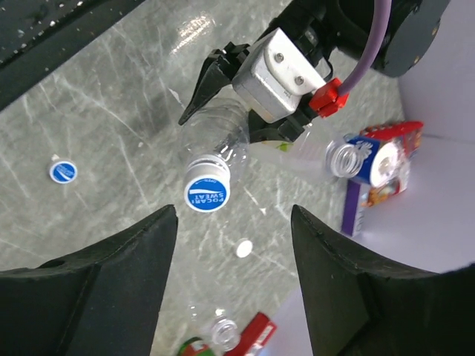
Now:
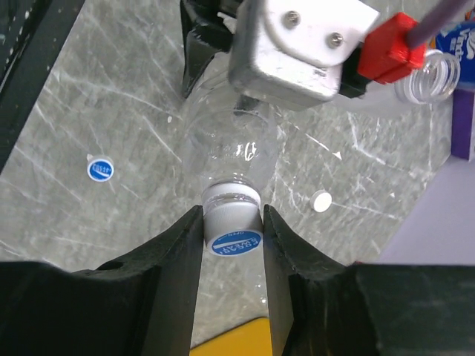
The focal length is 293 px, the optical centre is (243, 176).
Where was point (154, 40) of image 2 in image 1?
[149, 78]
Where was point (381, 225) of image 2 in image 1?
[284, 280]
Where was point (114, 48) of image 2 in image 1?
[115, 73]
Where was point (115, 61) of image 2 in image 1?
[112, 84]
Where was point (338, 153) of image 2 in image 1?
[263, 209]
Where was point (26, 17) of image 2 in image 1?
[51, 25]
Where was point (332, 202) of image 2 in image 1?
[251, 251]
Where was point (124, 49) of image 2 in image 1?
[123, 76]
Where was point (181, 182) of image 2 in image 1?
[131, 203]
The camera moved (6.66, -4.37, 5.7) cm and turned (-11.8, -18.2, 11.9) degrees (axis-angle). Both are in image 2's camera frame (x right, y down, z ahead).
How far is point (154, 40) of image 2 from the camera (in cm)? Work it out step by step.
Same point in image 1: (149, 78)
Lens distortion: small
Corrected for the turn = (149, 78) rotated by (11.8, 18.2, -11.9) degrees = (216, 27)
Shift in x = 216 - 154 = 62 px
Pixels from centre = 216 - 243 = -27 px
Depth = (focal length × move right - pixels from centre × move ahead) / shift = (293 × 6.66 - (-27) × 5.7) / 62 = (1951.38 - (-153.9)) / 62 = 2105.28 / 62 = 34.0 cm
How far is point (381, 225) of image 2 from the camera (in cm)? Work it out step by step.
Same point in image 1: (284, 280)
Lens distortion: small
Corrected for the turn = (284, 280) rotated by (11.8, 18.2, -11.9) degrees = (398, 202)
Shift in y = 202 - 225 = -23 px
Pixels from centre = 202 - 176 = 26 px
Depth = (focal length × move down - pixels from centre × move ahead) / shift = (293 × (-4.37) - 26 × 5.7) / (-23) = (-1280.41 - 148.2) / (-23) = -1428.61 / (-23) = 62.1 cm
